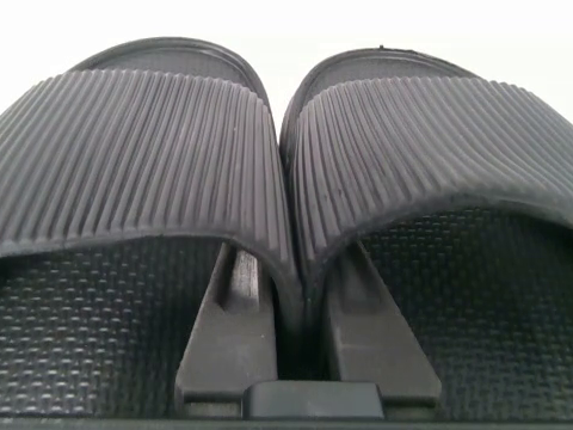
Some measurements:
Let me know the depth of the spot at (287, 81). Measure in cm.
25.0 cm

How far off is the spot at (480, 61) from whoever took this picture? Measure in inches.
10.4 in

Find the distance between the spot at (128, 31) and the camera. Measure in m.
0.216 m

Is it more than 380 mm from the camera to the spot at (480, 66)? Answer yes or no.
no

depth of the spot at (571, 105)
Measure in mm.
308 mm

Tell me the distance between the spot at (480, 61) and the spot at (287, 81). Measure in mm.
128 mm

